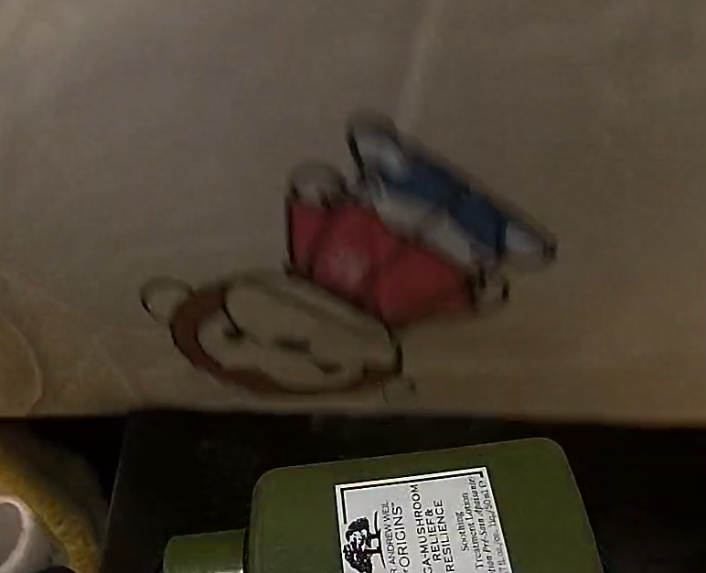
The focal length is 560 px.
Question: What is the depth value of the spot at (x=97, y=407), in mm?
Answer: The depth is 231 mm.

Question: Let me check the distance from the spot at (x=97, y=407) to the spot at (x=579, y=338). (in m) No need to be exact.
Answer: Just about 0.20 m.

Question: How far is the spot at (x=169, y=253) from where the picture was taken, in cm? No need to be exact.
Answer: I'd estimate 13 cm.

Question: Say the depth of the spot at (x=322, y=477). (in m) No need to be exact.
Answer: Maybe 0.10 m.

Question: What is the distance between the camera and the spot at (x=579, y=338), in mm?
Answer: 136 mm.

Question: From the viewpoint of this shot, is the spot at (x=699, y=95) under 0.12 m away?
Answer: Yes.

